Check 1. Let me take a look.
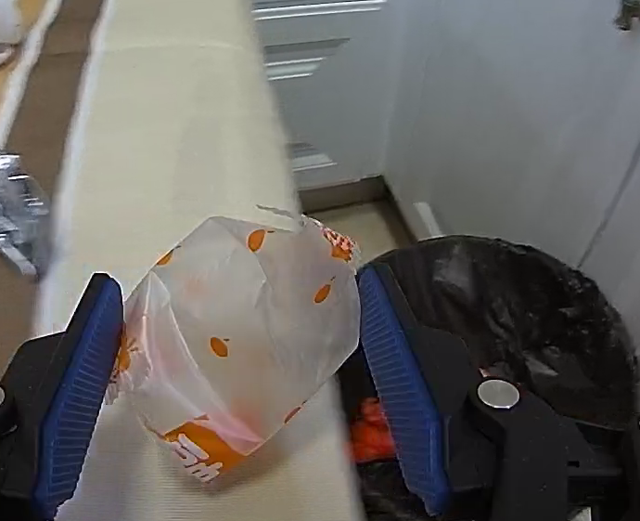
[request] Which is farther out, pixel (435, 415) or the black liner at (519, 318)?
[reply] It would be the black liner at (519, 318).
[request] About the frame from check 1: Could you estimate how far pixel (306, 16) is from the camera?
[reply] That's 66 cm.
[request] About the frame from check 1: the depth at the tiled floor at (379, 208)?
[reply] 99 cm from the camera.
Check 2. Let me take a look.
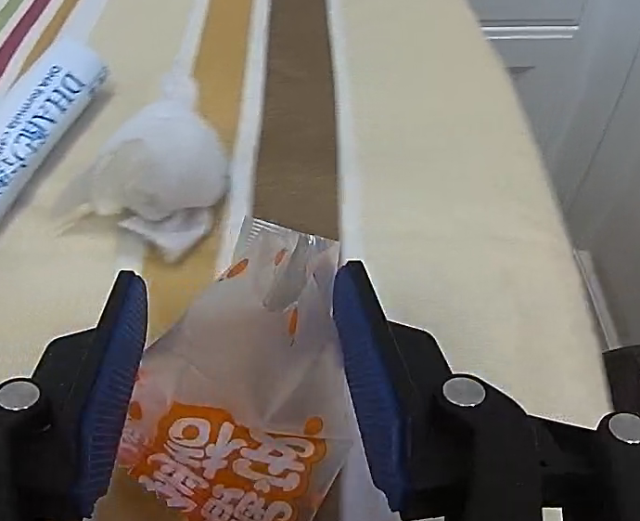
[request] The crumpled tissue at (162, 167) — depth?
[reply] 15 cm.
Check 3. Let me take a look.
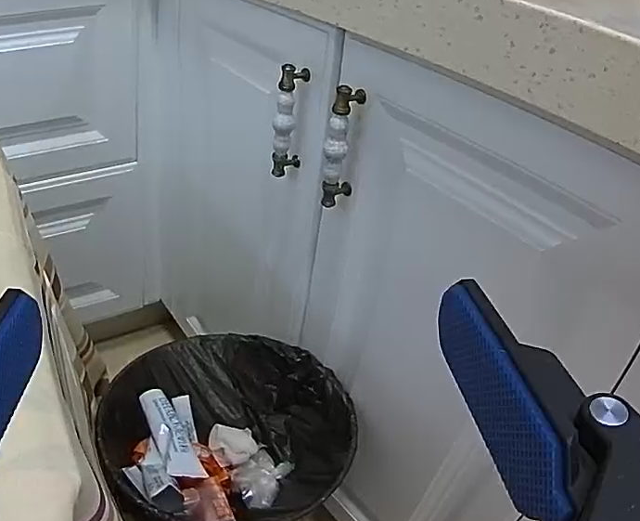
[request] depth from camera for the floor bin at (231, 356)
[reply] Approximately 68 cm.
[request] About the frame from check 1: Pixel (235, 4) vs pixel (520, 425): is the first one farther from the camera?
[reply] Yes
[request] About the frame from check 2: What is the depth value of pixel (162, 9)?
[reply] I'd estimate 26 cm.
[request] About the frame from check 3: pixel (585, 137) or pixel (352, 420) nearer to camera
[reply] Pixel (585, 137) is closer to the camera.
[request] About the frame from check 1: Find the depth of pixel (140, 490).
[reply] It's roughly 13 cm from the lens.
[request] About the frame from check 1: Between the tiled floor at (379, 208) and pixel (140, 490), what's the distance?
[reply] Approximately 88 cm.
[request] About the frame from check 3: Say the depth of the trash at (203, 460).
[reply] About 58 cm from the camera.
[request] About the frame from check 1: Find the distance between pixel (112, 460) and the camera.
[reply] Depth: 13 cm.
